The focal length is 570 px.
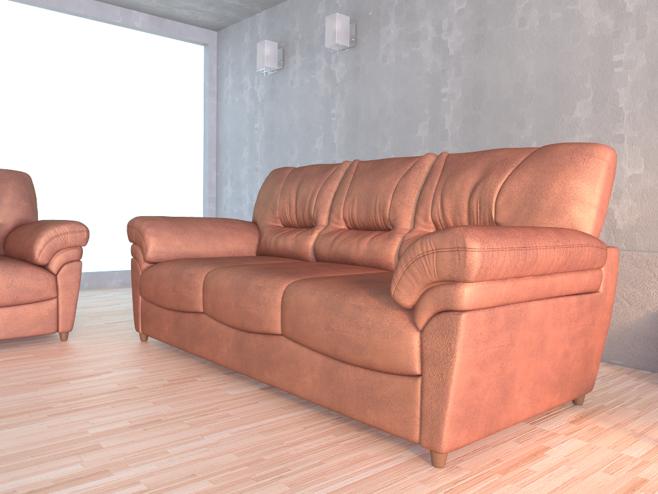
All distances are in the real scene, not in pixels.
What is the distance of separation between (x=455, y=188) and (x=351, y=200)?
0.60 m

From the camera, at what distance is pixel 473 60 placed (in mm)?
3424

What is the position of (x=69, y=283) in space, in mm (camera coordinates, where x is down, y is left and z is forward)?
(187, 1337, 2931)

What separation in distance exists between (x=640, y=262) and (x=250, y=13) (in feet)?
12.9

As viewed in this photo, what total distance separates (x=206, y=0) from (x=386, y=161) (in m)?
2.99

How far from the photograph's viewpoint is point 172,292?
260 cm

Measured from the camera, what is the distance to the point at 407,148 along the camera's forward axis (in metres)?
3.83

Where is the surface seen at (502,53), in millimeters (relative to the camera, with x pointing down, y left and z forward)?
(-1112, -997, 3280)

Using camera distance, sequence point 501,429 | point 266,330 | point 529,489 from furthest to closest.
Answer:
point 266,330 > point 501,429 > point 529,489

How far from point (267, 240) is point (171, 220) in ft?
1.69

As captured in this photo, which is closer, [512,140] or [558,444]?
[558,444]

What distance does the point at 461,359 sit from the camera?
1460 mm

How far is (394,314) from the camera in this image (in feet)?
5.29

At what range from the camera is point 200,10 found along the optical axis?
5060mm

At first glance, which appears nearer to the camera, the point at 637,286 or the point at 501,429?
the point at 501,429

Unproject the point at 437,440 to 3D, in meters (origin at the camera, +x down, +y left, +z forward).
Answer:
(0.51, -0.29, 1.50)

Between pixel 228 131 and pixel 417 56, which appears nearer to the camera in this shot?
pixel 417 56

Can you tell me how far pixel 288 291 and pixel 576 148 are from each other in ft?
3.75

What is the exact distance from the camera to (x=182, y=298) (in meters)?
2.54

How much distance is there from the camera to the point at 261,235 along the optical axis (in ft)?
10.5

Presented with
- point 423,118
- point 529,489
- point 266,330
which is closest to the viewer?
point 529,489

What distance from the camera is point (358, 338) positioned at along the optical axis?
1683 millimetres

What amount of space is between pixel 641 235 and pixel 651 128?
0.51m
